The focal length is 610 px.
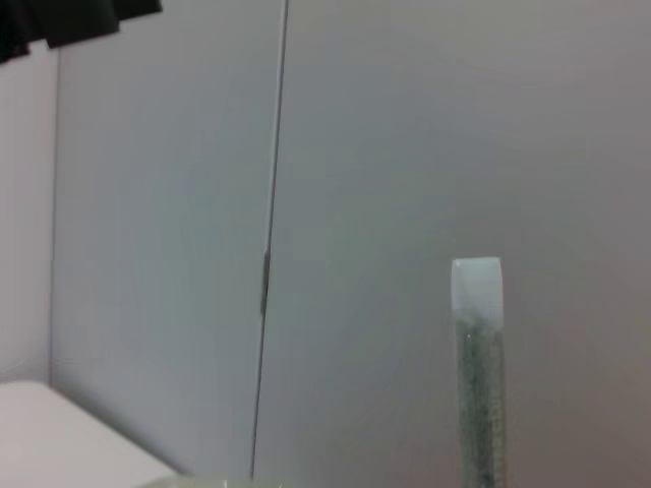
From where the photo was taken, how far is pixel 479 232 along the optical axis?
347 millimetres

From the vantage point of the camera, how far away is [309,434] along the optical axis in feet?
1.462

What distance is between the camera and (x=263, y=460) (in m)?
0.481

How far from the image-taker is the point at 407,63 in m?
0.378

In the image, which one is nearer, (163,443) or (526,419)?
(526,419)

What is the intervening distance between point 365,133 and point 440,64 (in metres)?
0.066

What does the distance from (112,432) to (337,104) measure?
0.419m

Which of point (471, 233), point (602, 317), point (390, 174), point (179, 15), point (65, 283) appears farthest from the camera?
point (65, 283)

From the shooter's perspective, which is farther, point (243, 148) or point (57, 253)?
point (57, 253)

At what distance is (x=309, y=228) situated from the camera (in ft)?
1.439

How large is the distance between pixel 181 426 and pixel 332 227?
0.859 feet

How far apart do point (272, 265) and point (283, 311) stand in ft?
0.118

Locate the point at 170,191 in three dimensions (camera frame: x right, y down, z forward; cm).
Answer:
(-14.8, -4.9, 56.3)

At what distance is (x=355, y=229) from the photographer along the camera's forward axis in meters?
0.409

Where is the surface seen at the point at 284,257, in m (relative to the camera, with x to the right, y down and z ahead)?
(-0.036, 0.009, 0.458)

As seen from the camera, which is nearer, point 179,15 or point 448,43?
point 448,43

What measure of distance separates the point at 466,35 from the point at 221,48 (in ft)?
0.751

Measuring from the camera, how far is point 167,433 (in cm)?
57.9

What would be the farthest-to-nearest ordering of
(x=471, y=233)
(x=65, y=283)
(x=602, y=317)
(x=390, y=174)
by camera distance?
(x=65, y=283) > (x=390, y=174) > (x=471, y=233) > (x=602, y=317)

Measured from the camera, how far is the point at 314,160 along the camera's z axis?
0.434 m

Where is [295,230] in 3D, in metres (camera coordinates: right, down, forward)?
(-0.027, -0.011, 0.449)

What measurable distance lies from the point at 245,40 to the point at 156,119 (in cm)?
14.3

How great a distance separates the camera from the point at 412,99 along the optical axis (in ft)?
1.232
